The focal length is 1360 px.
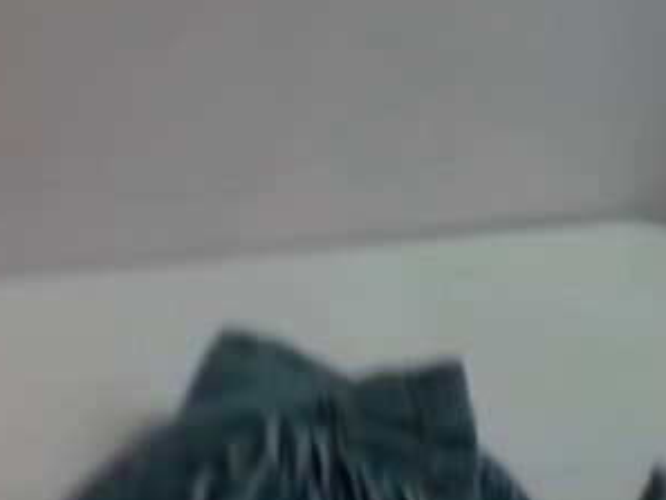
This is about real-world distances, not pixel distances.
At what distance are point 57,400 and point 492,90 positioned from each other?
27.0 cm

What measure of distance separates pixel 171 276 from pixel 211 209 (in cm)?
3.5

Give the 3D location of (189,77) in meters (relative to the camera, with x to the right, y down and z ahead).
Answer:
(-0.053, -0.064, 0.511)

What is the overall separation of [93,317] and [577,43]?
277mm

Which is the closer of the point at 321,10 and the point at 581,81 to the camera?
the point at 321,10

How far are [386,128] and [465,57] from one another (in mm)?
48

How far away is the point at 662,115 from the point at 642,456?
11.61 inches

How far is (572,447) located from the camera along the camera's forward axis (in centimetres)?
46.1

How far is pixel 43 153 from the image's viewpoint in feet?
1.60

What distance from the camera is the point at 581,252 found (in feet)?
2.12

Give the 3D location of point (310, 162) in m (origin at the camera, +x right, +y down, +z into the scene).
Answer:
(-0.009, -0.037, 0.572)

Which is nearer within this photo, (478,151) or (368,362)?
(368,362)

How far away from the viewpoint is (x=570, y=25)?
633 millimetres

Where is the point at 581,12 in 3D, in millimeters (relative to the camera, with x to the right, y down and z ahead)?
(115, -110, 632)

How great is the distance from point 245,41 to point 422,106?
0.11 meters

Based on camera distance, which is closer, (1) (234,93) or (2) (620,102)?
(1) (234,93)

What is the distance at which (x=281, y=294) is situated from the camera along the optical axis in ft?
1.75

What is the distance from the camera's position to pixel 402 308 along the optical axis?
1.789 ft

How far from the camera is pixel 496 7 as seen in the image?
0.60m

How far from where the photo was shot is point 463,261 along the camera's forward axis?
0.60m

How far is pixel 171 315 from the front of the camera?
506 millimetres
